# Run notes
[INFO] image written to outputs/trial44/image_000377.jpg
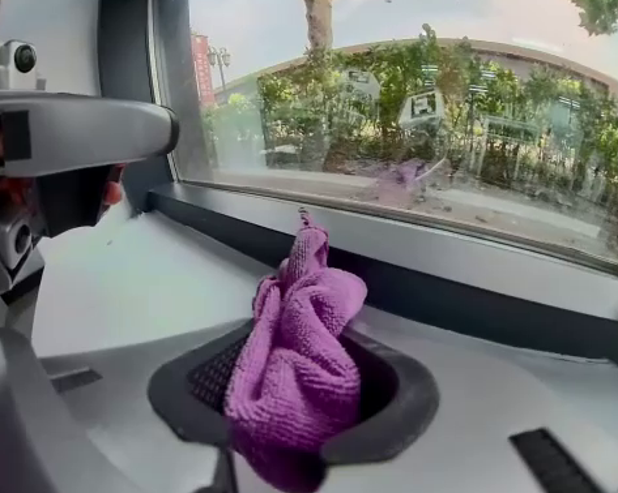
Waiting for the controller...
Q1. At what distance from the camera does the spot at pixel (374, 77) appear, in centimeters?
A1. 15.2 cm

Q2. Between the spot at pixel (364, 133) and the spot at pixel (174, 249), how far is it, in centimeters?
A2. 30.5 cm

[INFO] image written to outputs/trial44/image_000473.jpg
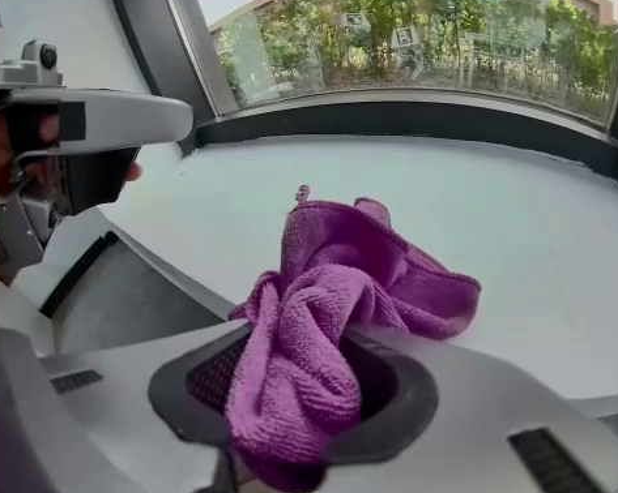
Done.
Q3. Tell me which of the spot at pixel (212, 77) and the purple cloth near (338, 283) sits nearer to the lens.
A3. the purple cloth near (338, 283)

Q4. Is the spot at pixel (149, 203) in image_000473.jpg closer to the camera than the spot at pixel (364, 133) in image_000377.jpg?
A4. no

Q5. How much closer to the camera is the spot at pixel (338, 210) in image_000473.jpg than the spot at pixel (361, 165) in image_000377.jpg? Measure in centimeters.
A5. 9.6 cm

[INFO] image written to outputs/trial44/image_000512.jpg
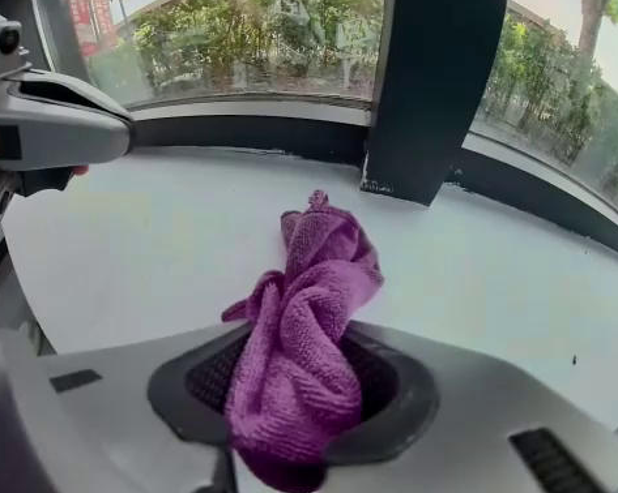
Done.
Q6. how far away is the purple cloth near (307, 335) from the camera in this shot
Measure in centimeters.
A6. 8.1 cm

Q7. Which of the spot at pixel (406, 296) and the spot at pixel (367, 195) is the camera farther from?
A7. the spot at pixel (367, 195)

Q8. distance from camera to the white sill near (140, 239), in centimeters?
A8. 15.8 cm

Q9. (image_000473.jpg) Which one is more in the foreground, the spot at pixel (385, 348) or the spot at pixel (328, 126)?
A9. the spot at pixel (385, 348)

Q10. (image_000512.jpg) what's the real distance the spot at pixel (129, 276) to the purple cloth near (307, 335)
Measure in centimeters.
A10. 16.4 cm

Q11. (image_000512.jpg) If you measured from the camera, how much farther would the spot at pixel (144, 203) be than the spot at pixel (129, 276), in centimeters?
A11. 4.9 cm

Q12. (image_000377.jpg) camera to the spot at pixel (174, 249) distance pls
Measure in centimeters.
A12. 26.5 cm

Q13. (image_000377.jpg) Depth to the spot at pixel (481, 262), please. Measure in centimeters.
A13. 12.8 cm

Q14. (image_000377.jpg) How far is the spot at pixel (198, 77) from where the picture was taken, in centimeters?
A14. 26.8 cm

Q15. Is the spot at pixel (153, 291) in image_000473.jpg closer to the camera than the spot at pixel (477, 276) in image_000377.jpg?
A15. no

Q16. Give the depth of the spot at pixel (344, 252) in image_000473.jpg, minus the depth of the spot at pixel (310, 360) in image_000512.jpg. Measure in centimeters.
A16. 4.1 cm

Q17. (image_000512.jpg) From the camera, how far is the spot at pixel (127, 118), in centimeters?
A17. 22.9 cm

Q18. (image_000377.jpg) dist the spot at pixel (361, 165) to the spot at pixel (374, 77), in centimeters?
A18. 9.7 cm

